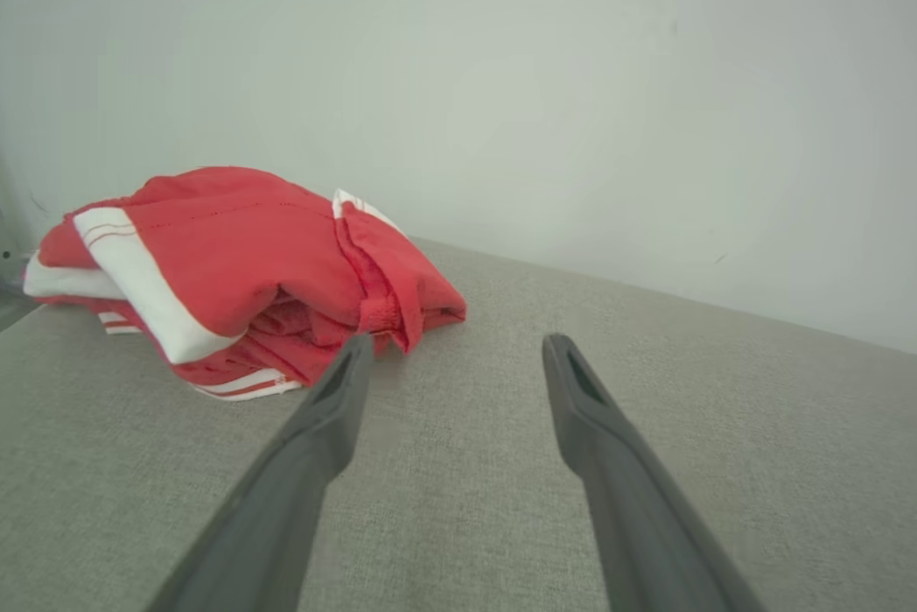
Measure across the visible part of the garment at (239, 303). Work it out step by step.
Actual size ≈ 12.4 cm
Edges: (194, 385), (303, 189)
Apparent size = √((303 - 194)² + (385 - 189)²) = 224 px
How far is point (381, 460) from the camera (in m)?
0.21
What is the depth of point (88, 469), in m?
0.19
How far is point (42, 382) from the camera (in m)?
0.23
